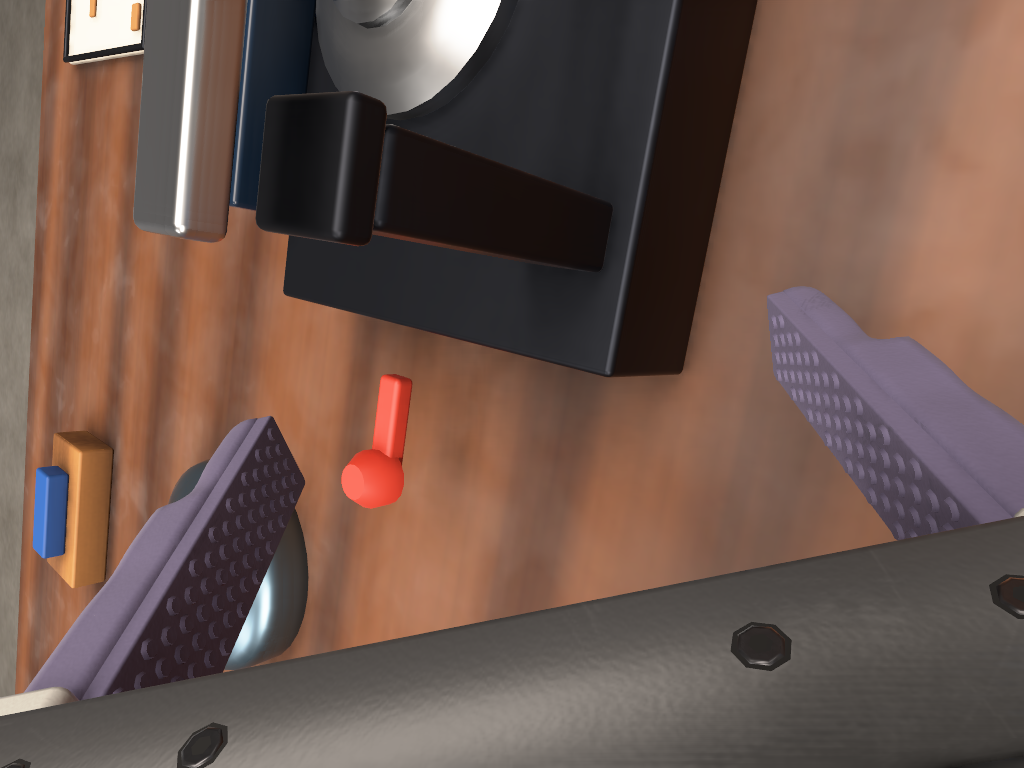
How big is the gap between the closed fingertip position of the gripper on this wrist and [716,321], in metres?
0.08

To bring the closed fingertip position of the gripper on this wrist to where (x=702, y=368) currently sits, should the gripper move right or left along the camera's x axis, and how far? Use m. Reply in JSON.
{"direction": "right", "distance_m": 0.056}

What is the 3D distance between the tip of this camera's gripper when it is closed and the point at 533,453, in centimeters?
9.6

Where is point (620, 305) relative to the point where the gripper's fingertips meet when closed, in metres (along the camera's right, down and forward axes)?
(0.026, -0.022, 0.019)

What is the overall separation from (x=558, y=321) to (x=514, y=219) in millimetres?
47

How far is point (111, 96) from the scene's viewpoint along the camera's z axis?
459mm

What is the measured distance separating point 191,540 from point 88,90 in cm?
50.0

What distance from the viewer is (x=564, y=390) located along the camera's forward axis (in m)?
0.24

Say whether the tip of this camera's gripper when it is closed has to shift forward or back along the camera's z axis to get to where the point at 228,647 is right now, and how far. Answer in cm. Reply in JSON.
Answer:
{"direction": "back", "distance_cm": 3.5}

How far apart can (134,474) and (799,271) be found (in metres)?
0.43

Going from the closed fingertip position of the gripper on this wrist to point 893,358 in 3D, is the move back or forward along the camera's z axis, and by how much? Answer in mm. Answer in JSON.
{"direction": "back", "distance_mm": 45}

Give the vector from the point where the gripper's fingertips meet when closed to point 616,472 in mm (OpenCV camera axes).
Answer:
(33, 27, 72)

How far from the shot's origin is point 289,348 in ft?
1.11

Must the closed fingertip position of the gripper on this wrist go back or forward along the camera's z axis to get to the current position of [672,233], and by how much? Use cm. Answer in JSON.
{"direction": "forward", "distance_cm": 2.9}

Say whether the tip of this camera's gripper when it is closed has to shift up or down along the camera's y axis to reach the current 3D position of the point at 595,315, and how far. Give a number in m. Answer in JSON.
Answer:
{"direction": "up", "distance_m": 0.020}

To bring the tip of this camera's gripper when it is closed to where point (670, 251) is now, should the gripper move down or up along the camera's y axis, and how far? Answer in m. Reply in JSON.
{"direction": "up", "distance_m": 0.038}

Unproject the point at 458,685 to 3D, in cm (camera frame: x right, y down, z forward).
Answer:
(-0.5, 2.7, 6.0)

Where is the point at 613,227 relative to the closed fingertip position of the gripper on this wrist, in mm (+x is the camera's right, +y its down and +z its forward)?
(24, -42, 19)

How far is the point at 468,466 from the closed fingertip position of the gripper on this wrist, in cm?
11.8

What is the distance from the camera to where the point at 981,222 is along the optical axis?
161mm
